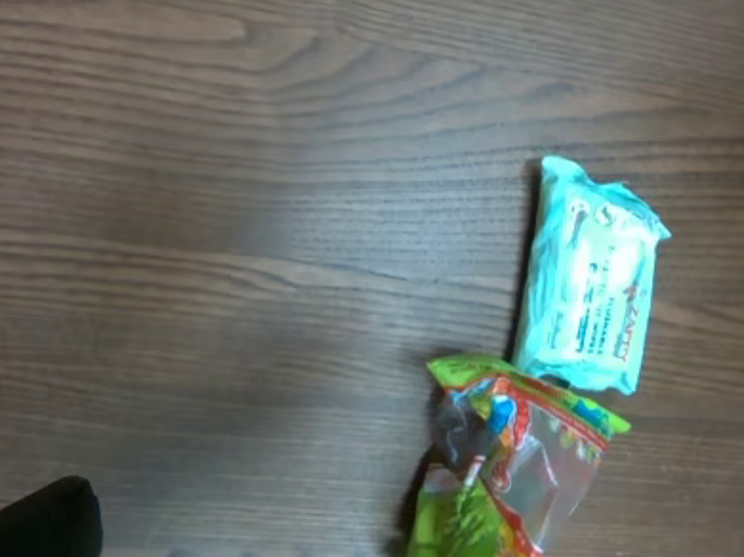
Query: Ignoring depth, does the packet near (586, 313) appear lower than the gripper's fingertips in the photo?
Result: No
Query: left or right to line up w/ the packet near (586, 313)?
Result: Right
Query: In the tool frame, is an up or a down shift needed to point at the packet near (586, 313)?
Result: Down
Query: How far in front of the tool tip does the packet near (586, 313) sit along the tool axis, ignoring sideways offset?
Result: About 230mm
